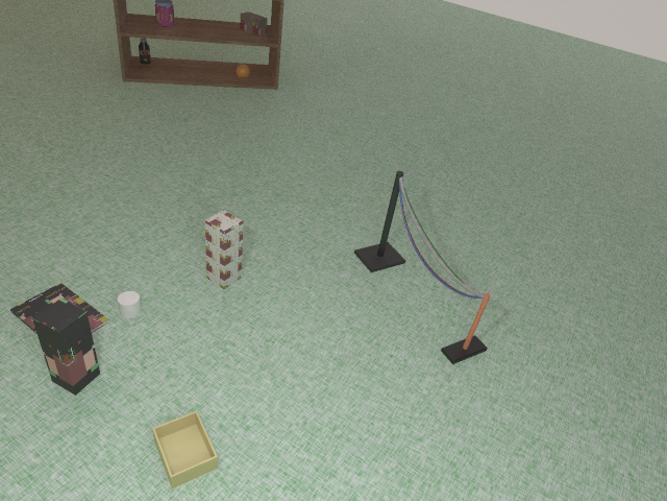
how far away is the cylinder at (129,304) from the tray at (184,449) approx. 1.3 feet
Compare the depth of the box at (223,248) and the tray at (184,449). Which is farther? the box
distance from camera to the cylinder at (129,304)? approx. 4.2 feet
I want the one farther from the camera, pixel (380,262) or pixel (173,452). pixel (380,262)
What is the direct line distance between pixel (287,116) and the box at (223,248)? approx. 3.9 feet
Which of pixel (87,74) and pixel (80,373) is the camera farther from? pixel (87,74)
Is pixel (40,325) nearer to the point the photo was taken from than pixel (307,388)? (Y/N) Y
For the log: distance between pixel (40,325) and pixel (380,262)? approx. 3.1 feet
